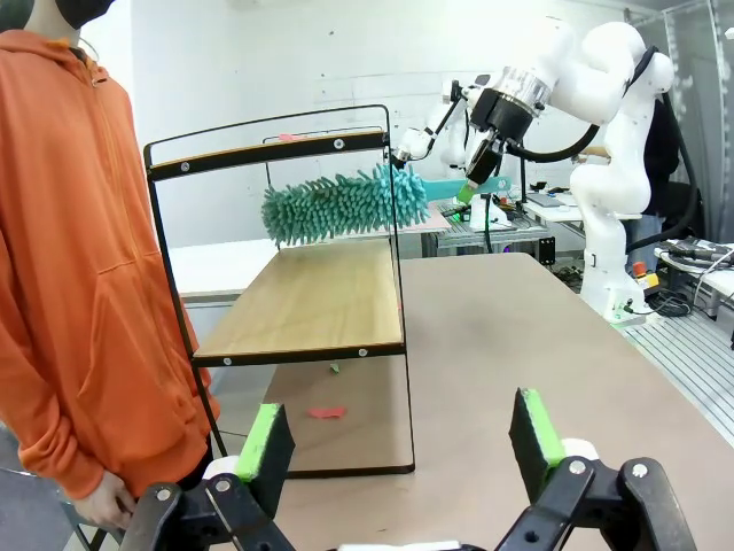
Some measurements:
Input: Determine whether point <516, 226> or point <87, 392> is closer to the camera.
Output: point <87, 392>
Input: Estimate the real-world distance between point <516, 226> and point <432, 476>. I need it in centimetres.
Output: 188.0 centimetres
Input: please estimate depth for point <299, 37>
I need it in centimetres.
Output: 322.8 centimetres
